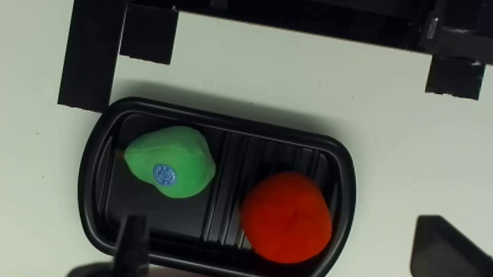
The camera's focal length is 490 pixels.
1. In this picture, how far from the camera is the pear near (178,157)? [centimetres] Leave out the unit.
42
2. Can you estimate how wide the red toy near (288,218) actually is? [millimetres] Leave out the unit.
76
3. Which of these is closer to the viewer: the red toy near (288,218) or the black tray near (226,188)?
red toy
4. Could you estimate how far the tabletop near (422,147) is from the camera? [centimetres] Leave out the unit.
47
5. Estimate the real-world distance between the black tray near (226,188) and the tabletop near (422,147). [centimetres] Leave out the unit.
19
